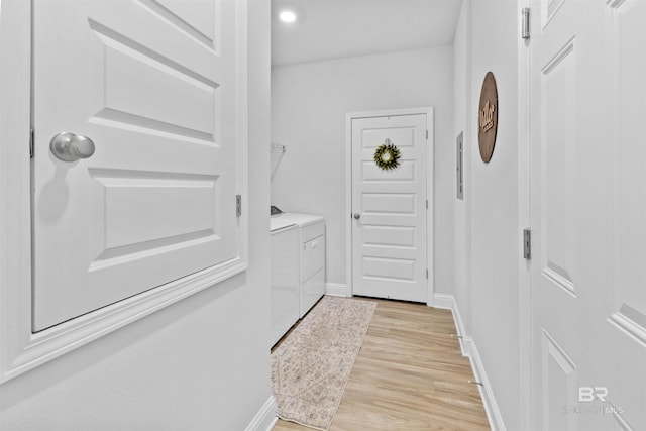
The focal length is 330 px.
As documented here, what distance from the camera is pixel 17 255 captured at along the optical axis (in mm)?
604

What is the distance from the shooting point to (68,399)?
28.0 inches

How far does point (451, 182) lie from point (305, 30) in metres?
2.04

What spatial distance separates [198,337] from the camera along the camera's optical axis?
1.12m

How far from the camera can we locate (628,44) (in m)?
0.59

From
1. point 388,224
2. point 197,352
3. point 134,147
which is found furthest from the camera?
point 388,224

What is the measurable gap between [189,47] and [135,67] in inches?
9.9

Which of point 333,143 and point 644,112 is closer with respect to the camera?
point 644,112

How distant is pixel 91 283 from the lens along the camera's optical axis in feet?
2.46

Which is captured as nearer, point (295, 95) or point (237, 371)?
point (237, 371)

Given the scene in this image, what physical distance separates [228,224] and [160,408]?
2.05ft

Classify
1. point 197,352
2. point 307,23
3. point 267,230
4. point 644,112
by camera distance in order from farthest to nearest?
point 307,23 > point 267,230 > point 197,352 > point 644,112

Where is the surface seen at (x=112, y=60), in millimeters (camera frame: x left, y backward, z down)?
(508, -785, -375)

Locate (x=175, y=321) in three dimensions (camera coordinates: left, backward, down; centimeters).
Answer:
(46, -102, 33)

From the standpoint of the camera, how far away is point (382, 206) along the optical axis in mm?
3549

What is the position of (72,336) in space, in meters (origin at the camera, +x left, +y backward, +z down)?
(0.55, -0.71, 0.26)

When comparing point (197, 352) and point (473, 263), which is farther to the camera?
point (473, 263)

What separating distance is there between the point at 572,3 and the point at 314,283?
2952 millimetres

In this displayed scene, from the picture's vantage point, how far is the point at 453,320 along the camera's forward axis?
3.02 meters

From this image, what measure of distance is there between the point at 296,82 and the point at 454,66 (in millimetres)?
1725

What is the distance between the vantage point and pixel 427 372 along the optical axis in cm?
214

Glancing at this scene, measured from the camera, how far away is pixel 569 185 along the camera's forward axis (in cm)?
83

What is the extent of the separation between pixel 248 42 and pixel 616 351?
1.55 m
